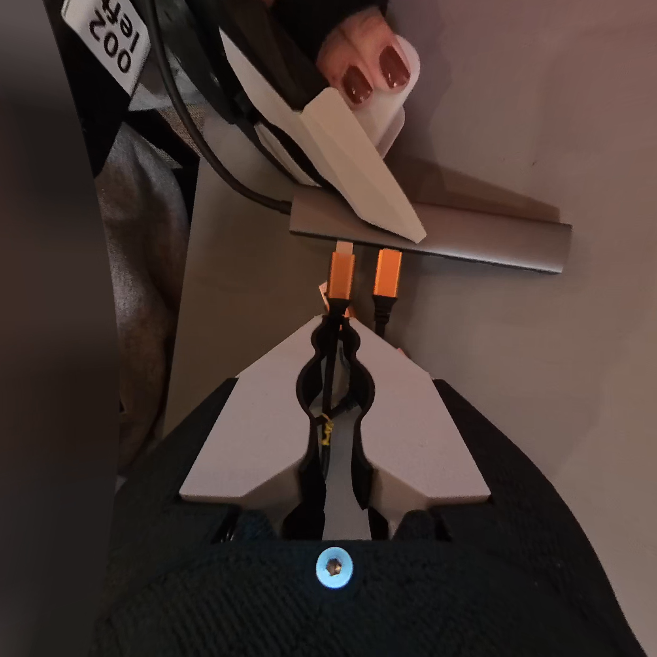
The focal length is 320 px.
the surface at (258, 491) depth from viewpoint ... 0.064 metres
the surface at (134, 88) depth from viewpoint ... 0.167 metres
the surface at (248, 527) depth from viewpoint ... 0.057 metres
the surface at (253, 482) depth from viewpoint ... 0.065 metres
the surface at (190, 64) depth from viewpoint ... 0.160 metres
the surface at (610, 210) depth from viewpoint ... 0.139 metres
